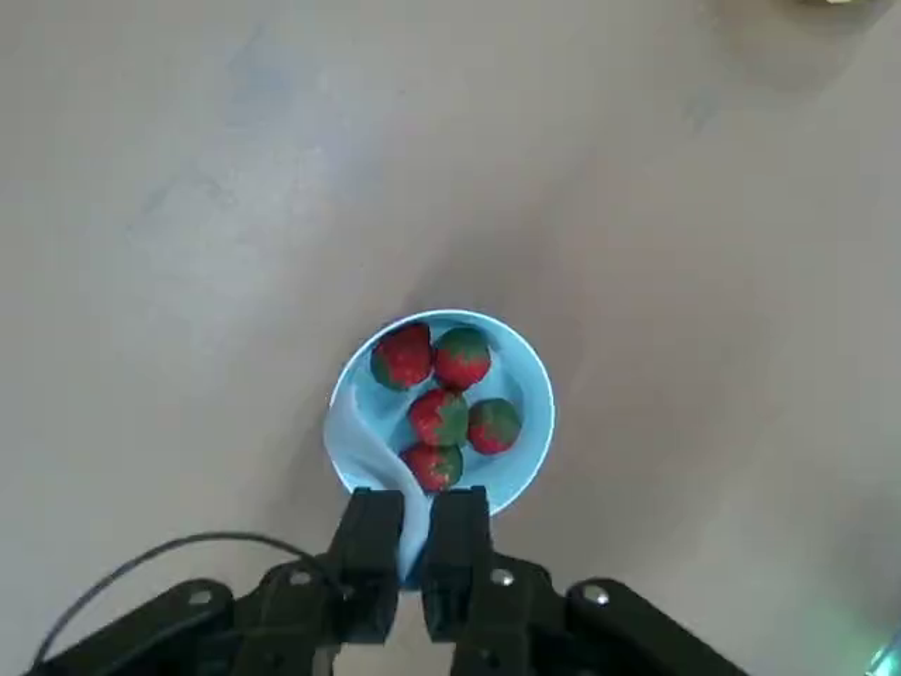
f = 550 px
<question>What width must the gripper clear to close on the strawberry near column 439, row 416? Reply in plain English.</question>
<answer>In reality, the strawberry near column 439, row 416 is 31 millimetres wide.</answer>
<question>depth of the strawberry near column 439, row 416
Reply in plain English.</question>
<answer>The strawberry near column 439, row 416 is at a depth of 284 millimetres.</answer>
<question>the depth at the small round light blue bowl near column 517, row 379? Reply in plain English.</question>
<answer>The camera sees the small round light blue bowl near column 517, row 379 at a depth of 312 millimetres.</answer>
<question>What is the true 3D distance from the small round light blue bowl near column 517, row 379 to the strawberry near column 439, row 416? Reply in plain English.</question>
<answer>The distance of the small round light blue bowl near column 517, row 379 from the strawberry near column 439, row 416 is about 55 millimetres.</answer>
